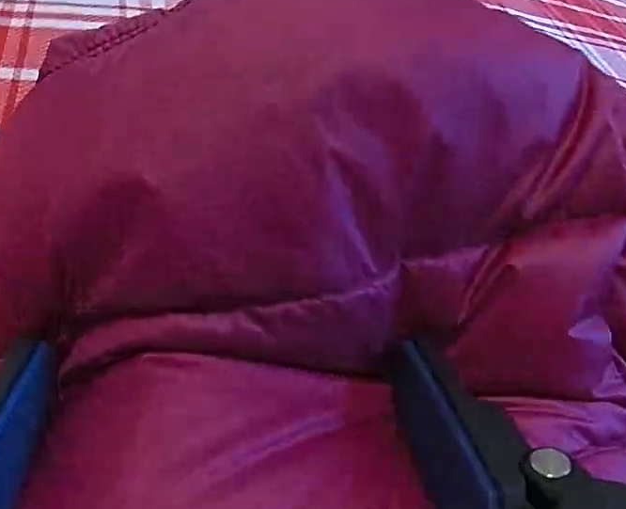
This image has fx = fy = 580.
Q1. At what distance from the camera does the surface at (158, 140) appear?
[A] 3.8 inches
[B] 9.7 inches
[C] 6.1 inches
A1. A

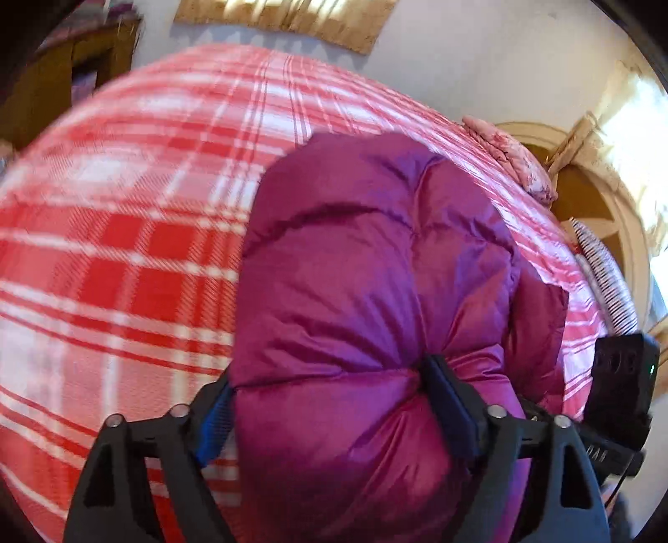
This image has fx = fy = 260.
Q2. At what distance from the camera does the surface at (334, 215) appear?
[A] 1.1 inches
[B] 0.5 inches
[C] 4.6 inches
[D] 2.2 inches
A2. C

